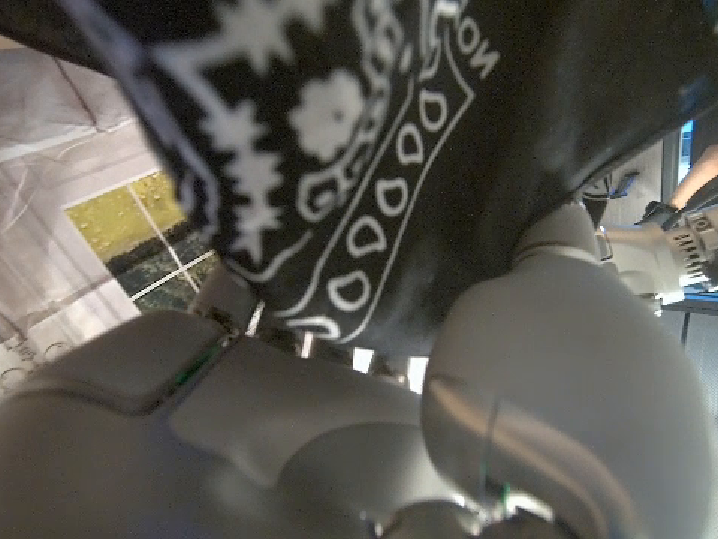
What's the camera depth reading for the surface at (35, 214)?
41.4 cm or so.

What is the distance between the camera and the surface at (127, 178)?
I'd estimate 46.8 cm.

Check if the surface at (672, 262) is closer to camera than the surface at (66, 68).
Yes.

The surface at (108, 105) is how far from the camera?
45.2 cm or so.

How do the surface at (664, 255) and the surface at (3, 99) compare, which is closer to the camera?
It looks like the surface at (664, 255) is nearer.

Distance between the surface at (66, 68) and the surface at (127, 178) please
Around 12.7 cm, point to point.

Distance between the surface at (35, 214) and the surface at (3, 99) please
About 11.8 cm, straight-line.

